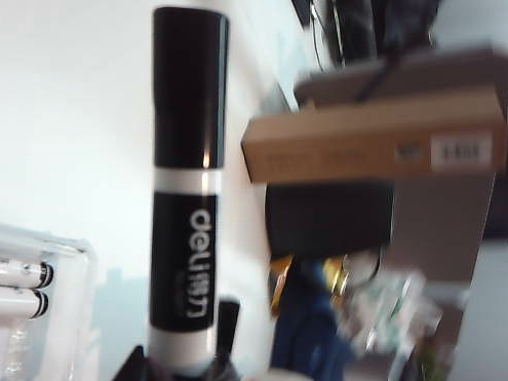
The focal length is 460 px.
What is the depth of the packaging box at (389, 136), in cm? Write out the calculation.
True span ≈ 28.9 cm
Endpoints: (243, 149), (506, 127)
Span in pixels = √((506 − 243)² + (149 − 127)²) = 264 px
Distance = focal length × true span ÷ span in pixels = 460 × 28.9 ÷ 264 = 50.4 cm
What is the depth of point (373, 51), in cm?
115.3
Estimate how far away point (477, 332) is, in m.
2.887
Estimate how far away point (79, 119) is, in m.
0.315
